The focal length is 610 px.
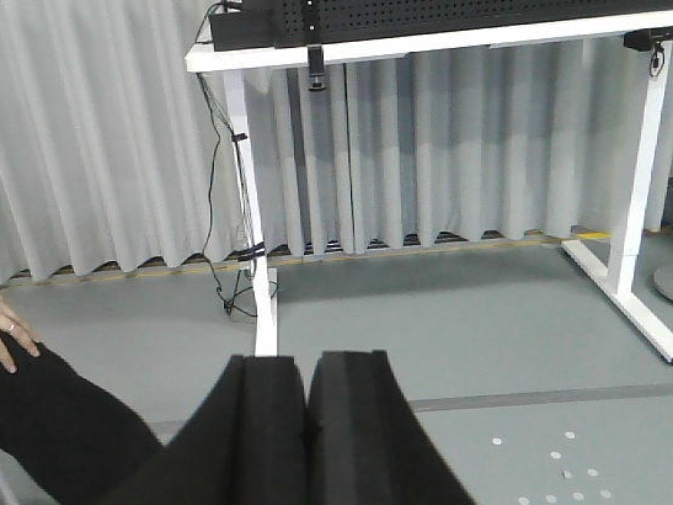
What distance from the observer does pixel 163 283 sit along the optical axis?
6.814 ft

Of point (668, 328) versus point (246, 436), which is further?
point (668, 328)

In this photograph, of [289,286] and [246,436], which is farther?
[289,286]

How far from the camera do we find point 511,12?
119.9 centimetres

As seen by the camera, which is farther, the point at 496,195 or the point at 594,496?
the point at 496,195

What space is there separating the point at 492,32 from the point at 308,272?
3.666ft

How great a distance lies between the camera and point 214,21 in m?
1.178

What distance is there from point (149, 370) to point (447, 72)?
1283mm

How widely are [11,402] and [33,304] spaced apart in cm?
129.3

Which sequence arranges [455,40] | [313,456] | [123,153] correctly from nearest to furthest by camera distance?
[313,456], [455,40], [123,153]

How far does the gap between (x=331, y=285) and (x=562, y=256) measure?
78.8cm

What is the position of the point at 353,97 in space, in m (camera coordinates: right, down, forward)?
(0.054, -0.485, 1.895)

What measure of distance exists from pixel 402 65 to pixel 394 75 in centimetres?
5.0

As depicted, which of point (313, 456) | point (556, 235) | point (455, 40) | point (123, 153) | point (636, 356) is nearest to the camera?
point (313, 456)

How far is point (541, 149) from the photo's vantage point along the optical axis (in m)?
2.080

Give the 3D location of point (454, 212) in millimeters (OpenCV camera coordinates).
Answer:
(418, -143, 2167)

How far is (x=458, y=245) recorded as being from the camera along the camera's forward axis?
7.215 ft

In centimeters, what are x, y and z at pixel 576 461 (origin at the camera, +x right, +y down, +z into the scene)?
(49.6, 43.2, 130.0)

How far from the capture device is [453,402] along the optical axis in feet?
4.856

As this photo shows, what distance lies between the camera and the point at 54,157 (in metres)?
1.934

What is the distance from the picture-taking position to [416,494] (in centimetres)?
7.9

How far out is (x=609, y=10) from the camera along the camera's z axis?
3.998ft

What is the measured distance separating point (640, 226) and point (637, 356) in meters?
0.365
